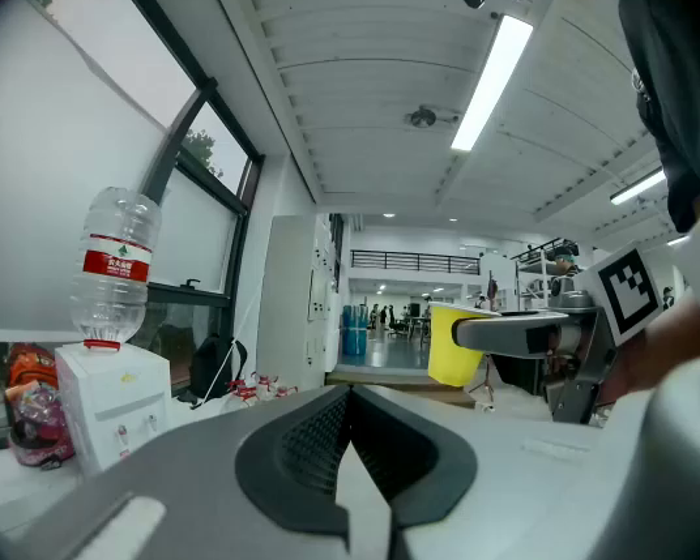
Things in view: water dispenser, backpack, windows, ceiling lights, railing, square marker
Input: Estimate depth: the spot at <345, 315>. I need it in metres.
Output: approximately 3.21 m
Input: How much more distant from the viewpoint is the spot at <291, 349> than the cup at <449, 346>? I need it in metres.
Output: approximately 1.20 m
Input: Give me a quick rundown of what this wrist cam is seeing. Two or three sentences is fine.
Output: It's an indoor workspace with a white ribbed ceiling, strip lights and tall dark-framed windows on the left. A water dispenser with an upturned bottle stands by the windows, and a gripper on the right is holding a yellow cup next to a black-and-white square marker. The camera's own dark gripper fingers are at the bottom, and the room opens out to a railing and more floor space at the back.
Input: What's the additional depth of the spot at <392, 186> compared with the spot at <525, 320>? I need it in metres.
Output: approximately 2.51 m
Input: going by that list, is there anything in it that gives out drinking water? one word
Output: Yes
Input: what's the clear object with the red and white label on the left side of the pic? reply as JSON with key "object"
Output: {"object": "water bottle"}
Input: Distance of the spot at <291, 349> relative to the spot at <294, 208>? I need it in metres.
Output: approximately 1.50 m
